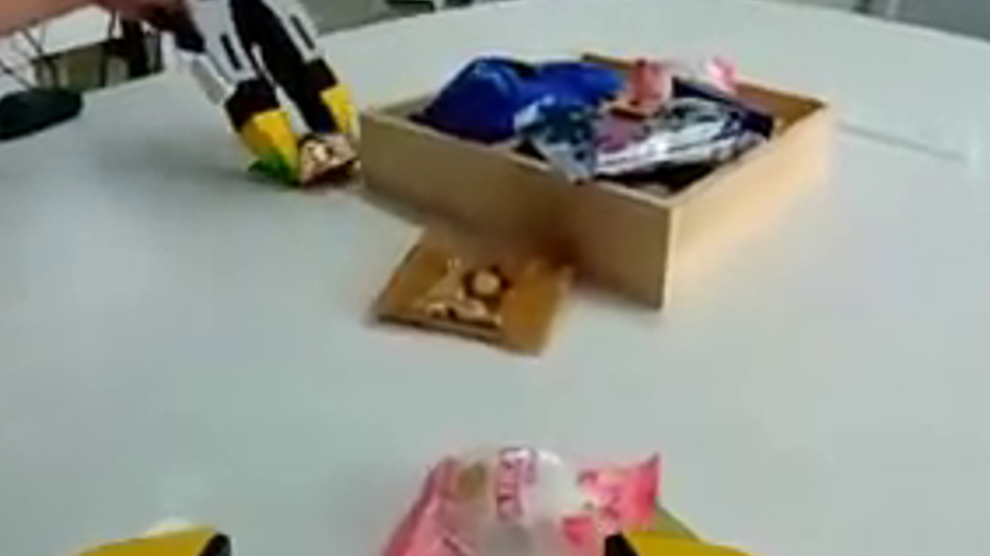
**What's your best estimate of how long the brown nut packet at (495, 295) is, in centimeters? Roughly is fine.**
7 centimeters

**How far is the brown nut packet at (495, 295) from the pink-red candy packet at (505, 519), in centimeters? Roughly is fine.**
13 centimeters

